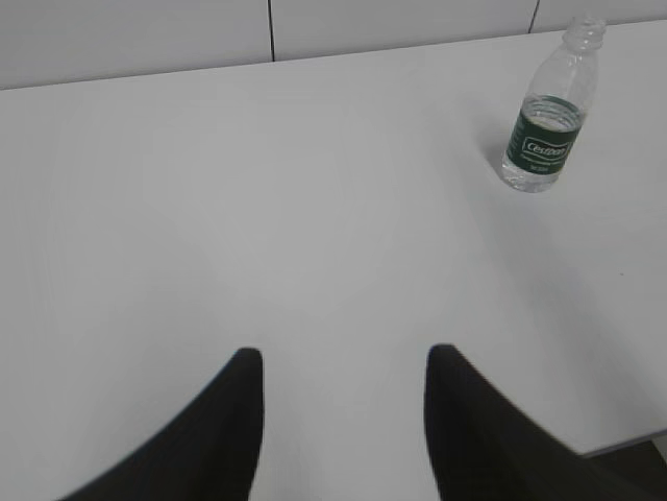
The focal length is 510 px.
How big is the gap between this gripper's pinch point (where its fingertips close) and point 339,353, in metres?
0.273

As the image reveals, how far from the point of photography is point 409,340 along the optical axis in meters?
0.393

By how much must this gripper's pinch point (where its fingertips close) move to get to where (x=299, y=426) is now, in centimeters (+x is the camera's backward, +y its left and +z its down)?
(-23.1, 2.6, 9.6)

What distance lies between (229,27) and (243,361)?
0.659 m

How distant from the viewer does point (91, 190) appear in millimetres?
525

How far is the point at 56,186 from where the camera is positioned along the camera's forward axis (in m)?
0.531

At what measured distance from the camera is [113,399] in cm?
36.8

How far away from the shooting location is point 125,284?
1.441 feet

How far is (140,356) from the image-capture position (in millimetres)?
391

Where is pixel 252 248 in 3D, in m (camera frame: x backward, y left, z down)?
(-0.463, 0.073, 0.014)

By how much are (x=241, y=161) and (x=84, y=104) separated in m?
0.238

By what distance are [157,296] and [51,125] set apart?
1.026 ft

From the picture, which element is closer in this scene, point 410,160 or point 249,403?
point 249,403

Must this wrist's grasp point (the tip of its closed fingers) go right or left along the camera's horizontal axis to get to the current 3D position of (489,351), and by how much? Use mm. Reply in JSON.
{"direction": "right", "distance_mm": 114}

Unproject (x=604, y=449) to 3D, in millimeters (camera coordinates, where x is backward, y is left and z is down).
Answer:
(-337, -177, 141)

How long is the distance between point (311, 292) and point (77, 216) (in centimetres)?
24.9

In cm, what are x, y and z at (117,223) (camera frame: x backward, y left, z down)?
(-49.0, 20.6, -0.9)

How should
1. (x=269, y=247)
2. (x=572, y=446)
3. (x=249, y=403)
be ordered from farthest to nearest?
(x=269, y=247), (x=572, y=446), (x=249, y=403)

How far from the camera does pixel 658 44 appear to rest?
68.2cm

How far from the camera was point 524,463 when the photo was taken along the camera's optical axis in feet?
0.241

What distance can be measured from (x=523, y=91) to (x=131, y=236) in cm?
47.8

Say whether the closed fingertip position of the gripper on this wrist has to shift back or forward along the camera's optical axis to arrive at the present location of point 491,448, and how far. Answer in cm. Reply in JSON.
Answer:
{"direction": "back", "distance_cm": 4.2}

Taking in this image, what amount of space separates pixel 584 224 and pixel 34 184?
54.2 centimetres

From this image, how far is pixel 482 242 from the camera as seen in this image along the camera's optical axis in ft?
1.510

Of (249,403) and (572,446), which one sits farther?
(572,446)

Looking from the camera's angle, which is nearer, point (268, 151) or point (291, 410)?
point (291, 410)

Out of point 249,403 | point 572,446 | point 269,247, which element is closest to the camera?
point 249,403
